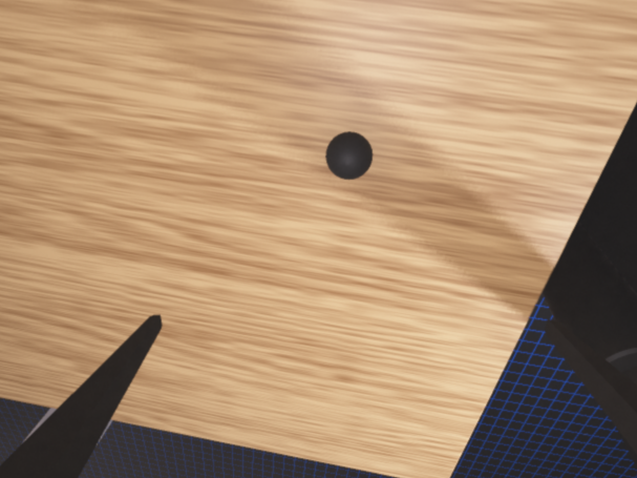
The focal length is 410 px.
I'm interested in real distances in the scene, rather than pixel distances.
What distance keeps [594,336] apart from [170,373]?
495 millimetres

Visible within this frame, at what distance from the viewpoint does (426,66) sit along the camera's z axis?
0.989 feet

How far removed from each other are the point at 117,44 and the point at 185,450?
1852 mm

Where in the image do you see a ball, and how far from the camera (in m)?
(348,156), 0.308 m

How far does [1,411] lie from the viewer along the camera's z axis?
72.49 inches

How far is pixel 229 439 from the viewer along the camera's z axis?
1.943 ft

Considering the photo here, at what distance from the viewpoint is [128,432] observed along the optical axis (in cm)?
177.3

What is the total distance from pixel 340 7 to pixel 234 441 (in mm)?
565

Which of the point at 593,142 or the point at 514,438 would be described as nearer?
the point at 593,142

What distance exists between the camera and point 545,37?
0.921 feet

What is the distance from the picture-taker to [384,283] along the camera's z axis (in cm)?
40.7

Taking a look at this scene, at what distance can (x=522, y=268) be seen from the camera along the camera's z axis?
375 millimetres

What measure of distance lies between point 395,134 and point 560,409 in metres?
1.370

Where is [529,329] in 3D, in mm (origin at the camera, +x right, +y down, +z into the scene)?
(605, 259, 1166)

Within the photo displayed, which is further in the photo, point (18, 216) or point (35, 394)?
point (35, 394)

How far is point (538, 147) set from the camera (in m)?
0.318

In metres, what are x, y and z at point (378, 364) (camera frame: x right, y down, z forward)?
(0.069, 0.143, 0.467)

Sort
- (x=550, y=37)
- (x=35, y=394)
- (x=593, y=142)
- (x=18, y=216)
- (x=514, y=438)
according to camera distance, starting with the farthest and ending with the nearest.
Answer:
(x=514, y=438), (x=35, y=394), (x=18, y=216), (x=593, y=142), (x=550, y=37)
